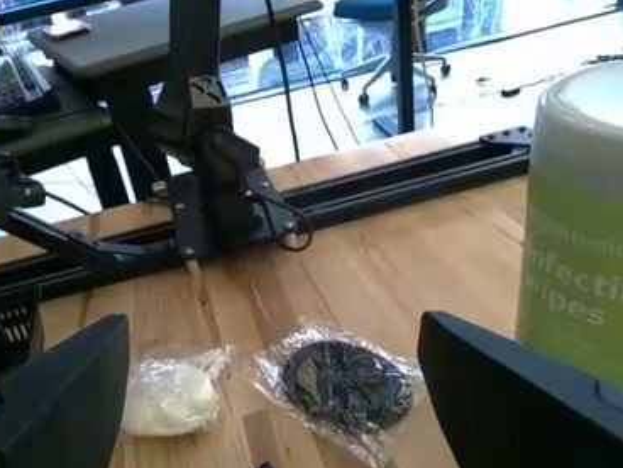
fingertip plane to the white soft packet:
23.6 cm
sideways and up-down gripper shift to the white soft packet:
5.3 cm left; 18.9 cm down
